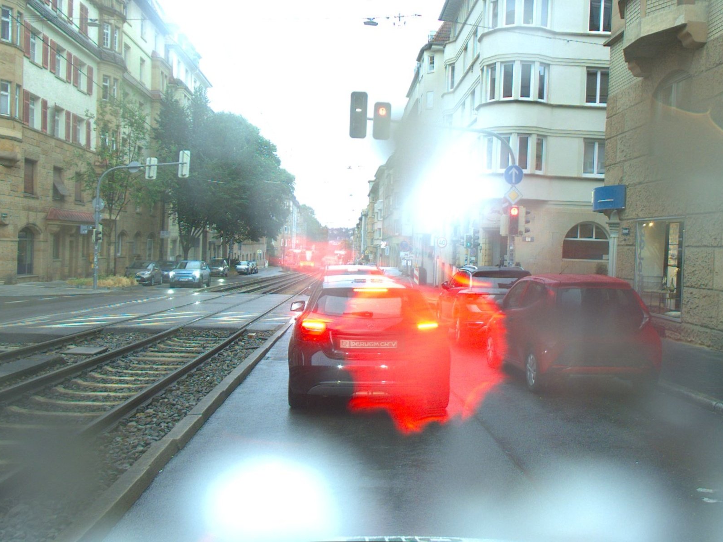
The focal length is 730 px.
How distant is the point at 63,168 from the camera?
41.6 metres

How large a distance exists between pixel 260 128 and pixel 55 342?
223 ft

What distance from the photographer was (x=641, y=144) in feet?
56.5

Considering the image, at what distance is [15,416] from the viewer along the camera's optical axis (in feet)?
25.6

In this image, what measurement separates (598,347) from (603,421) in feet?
2.80

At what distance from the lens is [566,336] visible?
9029 mm

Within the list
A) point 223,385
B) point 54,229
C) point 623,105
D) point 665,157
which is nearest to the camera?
point 223,385

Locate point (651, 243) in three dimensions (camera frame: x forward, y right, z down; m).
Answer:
(17.23, 6.87, -0.63)

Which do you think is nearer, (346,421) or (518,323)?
(346,421)

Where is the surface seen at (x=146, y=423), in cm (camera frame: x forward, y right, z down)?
(723, -213, 144)

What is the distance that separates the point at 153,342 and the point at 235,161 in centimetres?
4427

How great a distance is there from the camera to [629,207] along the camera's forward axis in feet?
58.6

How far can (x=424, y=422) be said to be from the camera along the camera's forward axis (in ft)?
24.5

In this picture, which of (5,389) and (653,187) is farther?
(653,187)

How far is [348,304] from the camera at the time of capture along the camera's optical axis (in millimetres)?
7619

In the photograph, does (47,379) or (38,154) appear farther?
(38,154)

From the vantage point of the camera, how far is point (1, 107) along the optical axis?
33.8 meters

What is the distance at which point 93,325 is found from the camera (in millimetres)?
16240

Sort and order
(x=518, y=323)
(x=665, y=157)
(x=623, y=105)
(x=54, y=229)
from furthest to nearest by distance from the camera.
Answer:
(x=54, y=229)
(x=623, y=105)
(x=665, y=157)
(x=518, y=323)

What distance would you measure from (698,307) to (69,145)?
37.4m

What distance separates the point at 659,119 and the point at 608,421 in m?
9.97

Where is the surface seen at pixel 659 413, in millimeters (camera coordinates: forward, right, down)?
(8038, 3292, 1501)

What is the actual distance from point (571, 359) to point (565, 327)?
39 centimetres
